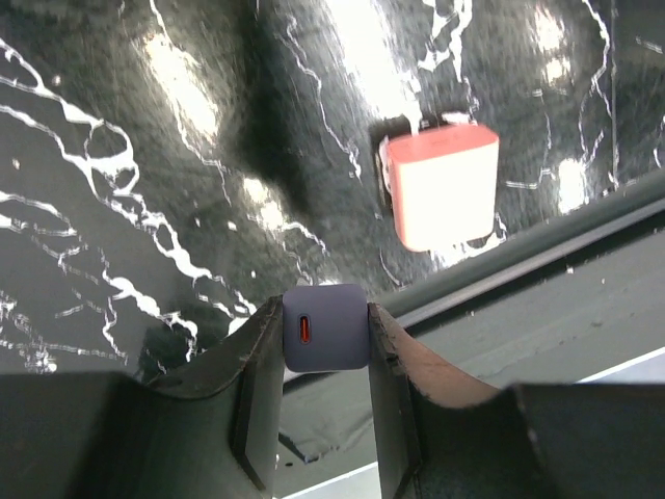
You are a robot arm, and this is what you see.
pixel <51, 93> distance from lens ... 14 cm
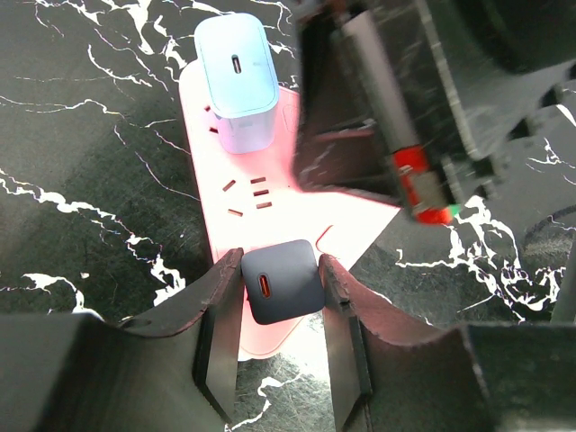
pixel <235, 171> distance from lens ... 17 cm
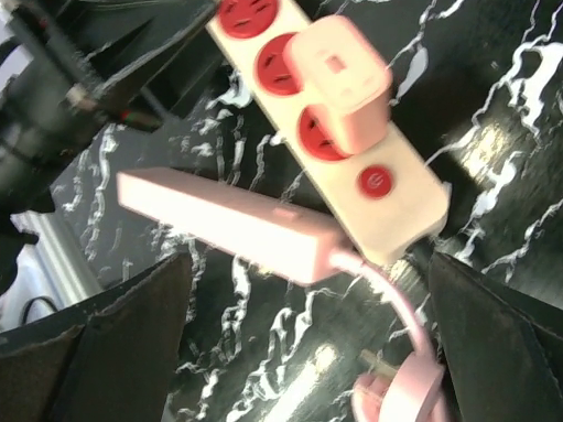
pixel <471, 193> distance from lens ... 20 cm
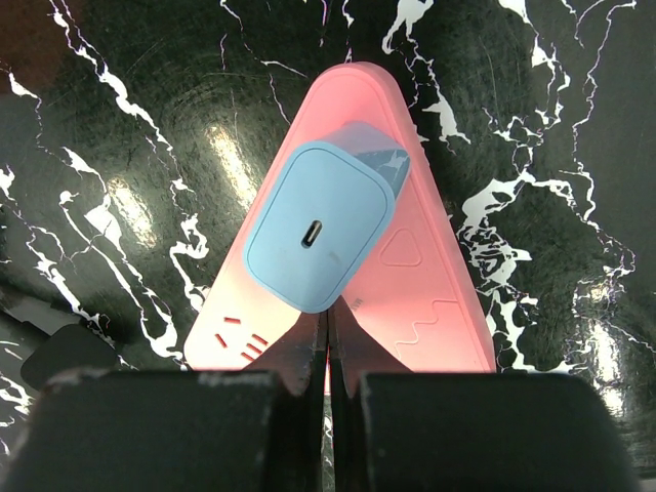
pixel <304, 116> distance from lens ... 13 cm
